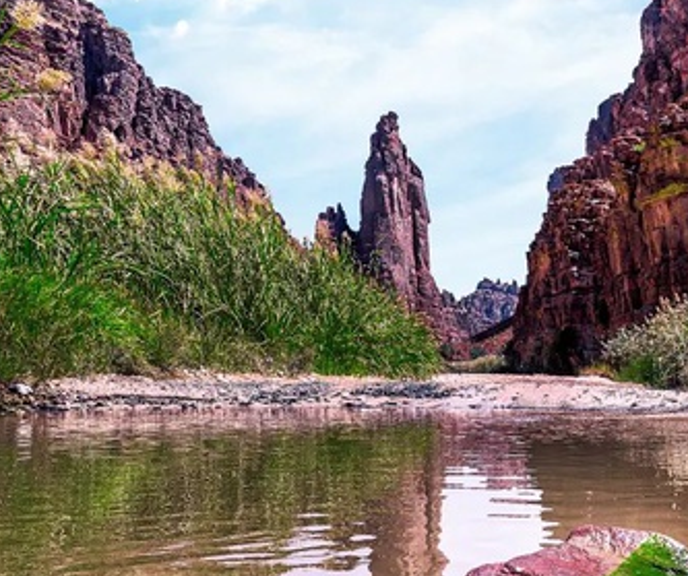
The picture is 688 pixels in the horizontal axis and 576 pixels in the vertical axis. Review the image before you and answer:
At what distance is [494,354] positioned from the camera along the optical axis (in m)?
81.2

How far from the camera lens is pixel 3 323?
704 cm

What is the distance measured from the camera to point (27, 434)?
486 cm

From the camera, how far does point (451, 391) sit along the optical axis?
10.3m

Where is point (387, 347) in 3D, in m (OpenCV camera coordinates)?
(0.66, 0.94, 15.68)

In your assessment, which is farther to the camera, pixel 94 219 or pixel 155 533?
pixel 94 219

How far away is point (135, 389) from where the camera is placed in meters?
8.45

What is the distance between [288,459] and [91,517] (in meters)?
1.53

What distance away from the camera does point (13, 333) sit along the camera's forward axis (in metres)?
7.15

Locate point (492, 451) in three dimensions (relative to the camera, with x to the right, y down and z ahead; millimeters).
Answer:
(628, 696, 4317)

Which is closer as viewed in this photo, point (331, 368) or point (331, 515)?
point (331, 515)

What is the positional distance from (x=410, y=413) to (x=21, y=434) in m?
3.19

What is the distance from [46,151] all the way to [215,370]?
10.9 feet

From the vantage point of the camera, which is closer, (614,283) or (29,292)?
(29,292)

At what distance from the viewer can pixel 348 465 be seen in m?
3.70

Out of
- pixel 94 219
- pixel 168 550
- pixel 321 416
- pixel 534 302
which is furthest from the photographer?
pixel 534 302

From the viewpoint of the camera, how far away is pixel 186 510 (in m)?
2.56

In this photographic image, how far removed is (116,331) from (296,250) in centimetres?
599

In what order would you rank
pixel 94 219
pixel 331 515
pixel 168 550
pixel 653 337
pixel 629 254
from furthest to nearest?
pixel 629 254, pixel 653 337, pixel 94 219, pixel 331 515, pixel 168 550

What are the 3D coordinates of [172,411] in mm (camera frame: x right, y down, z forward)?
(-1262, 899, 6945)

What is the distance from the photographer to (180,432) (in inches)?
202

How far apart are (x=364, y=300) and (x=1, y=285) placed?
9155 millimetres

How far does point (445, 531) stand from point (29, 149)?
29.0 feet
